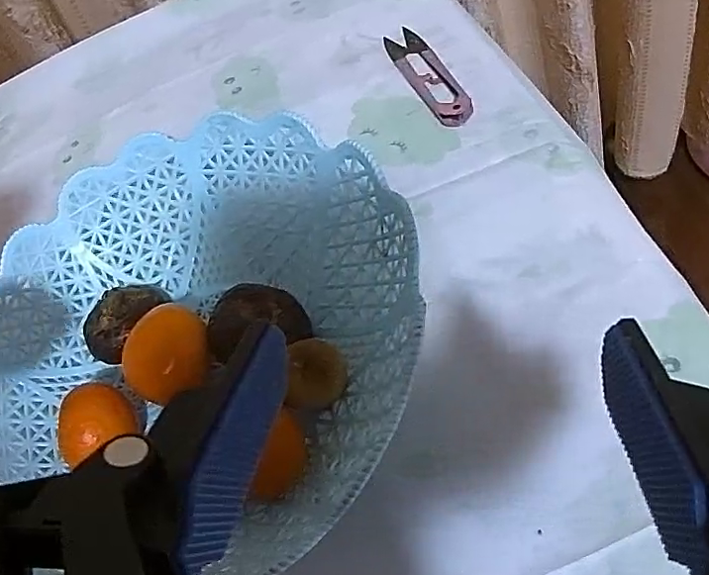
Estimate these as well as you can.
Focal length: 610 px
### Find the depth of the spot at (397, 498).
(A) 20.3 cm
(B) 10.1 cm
A

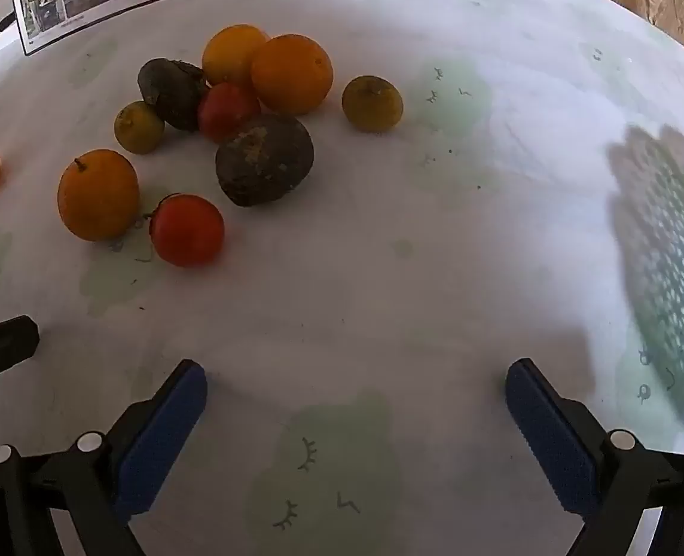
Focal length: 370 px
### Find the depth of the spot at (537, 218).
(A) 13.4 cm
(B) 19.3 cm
A

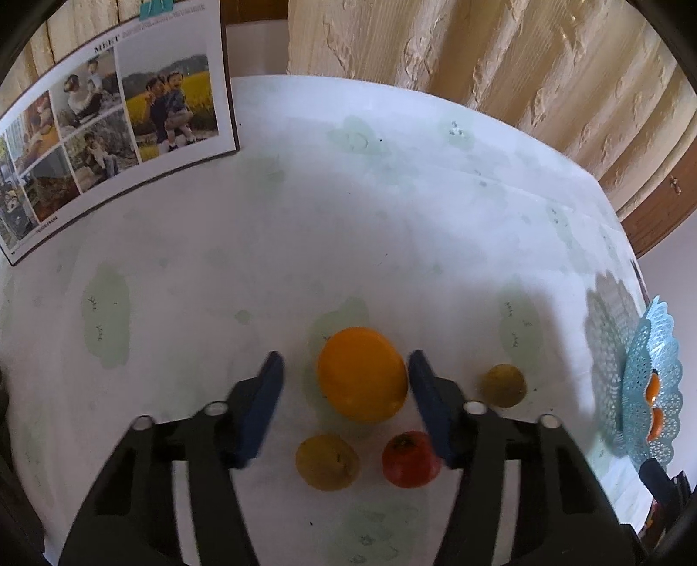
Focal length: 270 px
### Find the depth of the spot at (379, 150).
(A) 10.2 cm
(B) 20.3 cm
B

